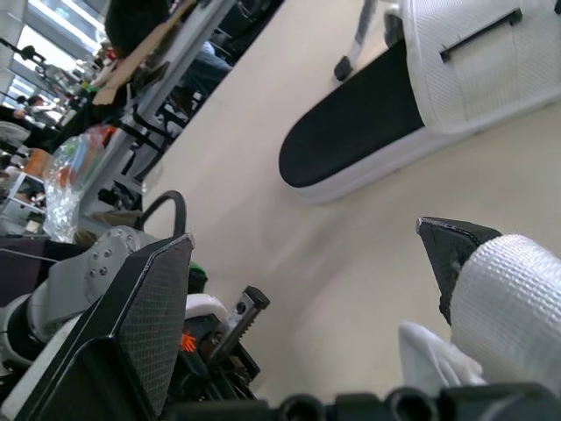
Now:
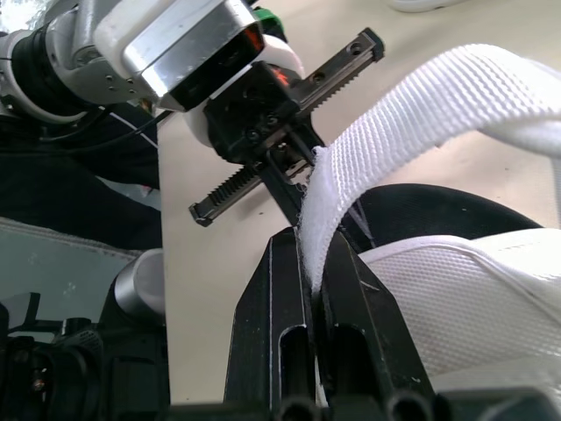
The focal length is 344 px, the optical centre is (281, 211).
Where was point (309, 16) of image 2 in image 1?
[248, 209]
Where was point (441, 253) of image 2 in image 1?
out of view
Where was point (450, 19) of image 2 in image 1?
[345, 212]
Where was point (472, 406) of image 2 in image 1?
on the gripper
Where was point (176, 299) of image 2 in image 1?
out of view
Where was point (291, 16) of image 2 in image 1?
[235, 209]
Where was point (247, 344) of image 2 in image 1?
on the gripper
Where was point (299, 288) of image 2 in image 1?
on the gripper
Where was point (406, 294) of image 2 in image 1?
out of view
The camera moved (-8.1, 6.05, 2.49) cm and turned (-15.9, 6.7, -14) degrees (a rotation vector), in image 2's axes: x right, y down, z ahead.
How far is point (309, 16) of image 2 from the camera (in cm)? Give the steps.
In image 1: (248, 209)
Lens distortion: small
With the camera's turn undone = (248, 209) rotated by (15.9, -6.7, 14) degrees = (218, 97)
Disparity in x = 218 - 309 = -91 px
Pixels from centre = 218 - 281 = -63 px
Depth = (focal length * move right - pixels from centre * move ahead) / disparity = (344 * (-8.1) - (-63) * 2.49) / (-91) = (-2786.4 - (-156.87)) / (-91) = -2629.53 / (-91) = 28.9 cm
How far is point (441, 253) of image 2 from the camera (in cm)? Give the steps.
In image 1: out of view, so can't triangulate
Depth by eye ≈ 10.6 cm
